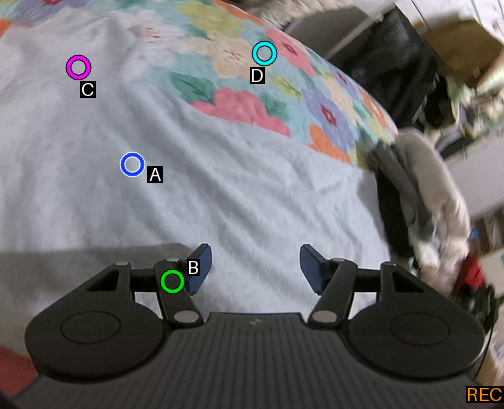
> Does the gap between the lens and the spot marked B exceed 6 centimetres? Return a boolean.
true
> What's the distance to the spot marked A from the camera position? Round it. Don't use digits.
eighteen centimetres
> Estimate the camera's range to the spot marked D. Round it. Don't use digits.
thirty-nine centimetres
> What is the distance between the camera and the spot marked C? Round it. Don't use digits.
seventeen centimetres
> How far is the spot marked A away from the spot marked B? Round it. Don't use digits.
fourteen centimetres
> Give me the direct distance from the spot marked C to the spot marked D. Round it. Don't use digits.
thirty-three centimetres
